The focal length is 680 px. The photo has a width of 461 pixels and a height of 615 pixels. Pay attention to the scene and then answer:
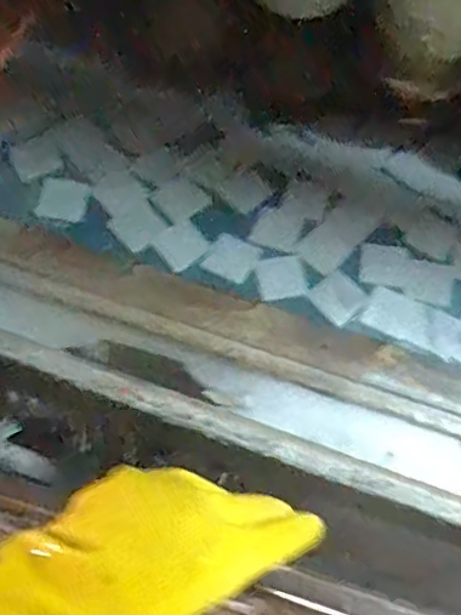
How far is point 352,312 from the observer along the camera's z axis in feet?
2.23

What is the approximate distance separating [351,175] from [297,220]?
2.95 inches

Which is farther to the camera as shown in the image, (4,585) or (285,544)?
(285,544)

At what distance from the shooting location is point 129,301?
698mm

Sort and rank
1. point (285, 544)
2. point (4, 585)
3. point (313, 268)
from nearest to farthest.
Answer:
point (4, 585) < point (285, 544) < point (313, 268)

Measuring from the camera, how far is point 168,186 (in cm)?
75.5

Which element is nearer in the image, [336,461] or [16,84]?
[336,461]

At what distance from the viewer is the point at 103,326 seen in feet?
2.32

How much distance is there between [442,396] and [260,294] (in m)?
0.21

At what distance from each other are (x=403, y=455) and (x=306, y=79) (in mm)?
392

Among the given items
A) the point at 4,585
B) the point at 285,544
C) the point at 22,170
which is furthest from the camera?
the point at 22,170

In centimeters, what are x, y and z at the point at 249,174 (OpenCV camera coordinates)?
(2.2, -14.1, 75.1)

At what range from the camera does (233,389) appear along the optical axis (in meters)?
0.67

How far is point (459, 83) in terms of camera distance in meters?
0.67

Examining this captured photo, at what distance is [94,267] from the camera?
723 mm

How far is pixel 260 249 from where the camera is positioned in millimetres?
713

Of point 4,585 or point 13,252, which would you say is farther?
point 13,252

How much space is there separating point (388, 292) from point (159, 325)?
0.769 feet

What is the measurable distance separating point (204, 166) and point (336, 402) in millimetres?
292

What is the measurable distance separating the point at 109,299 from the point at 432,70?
0.38 m

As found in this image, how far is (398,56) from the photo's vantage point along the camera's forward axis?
0.67m

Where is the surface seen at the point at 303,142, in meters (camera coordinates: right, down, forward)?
(0.080, -0.174, 0.745)

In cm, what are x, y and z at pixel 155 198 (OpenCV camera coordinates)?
(-7.8, -11.3, 74.5)
